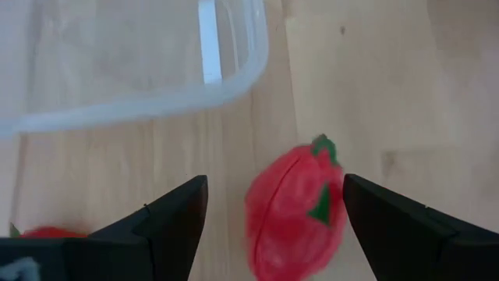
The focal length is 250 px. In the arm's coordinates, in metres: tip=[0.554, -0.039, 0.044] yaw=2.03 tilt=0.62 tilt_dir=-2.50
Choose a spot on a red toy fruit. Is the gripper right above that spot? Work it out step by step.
Red toy fruit: pixel (295, 210)
Spot straight below the gripper: (275, 187)
Error right in the image: about 0.008 m
Error up in the image: about -0.011 m
Image right, in the arm's axes = (cos(yaw), sin(yaw)) = (cos(2.03), sin(2.03)) = (-0.443, 0.896)
Image up, in the arm's axes = (-sin(yaw), cos(yaw)) = (-0.896, -0.443)
Move = error right * image right + error up * image up = 0.008 * (-0.443, 0.896) + (-0.011) * (-0.896, -0.443) = (0.006, 0.012) m
Goal = tip + move = (0.554, -0.039) + (0.006, 0.012) = (0.560, -0.027) m
Distance to move = sqrt(0.006^2 + 0.012^2) = 0.013 m
Lined up (within 0.02 m)? 0.013 < 0.02, so yes
